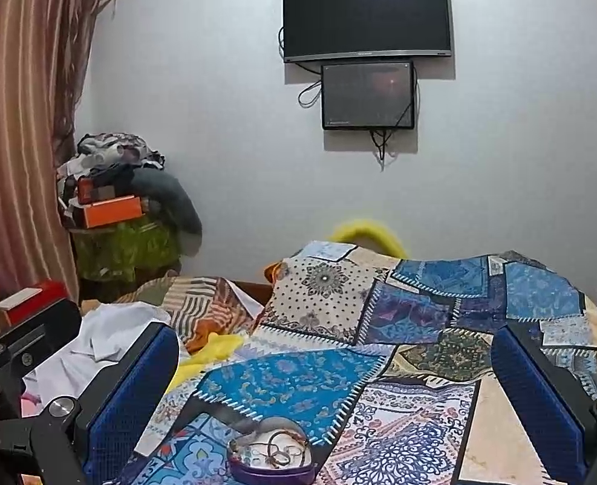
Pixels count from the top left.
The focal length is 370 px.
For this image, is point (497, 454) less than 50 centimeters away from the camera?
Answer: yes
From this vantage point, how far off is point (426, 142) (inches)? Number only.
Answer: 58.7
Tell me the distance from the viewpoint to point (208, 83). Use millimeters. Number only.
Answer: 1739
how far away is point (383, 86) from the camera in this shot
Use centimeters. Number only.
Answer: 141.3
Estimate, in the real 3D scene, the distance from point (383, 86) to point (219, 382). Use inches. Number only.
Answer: 51.6
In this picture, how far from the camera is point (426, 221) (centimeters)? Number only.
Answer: 159.1
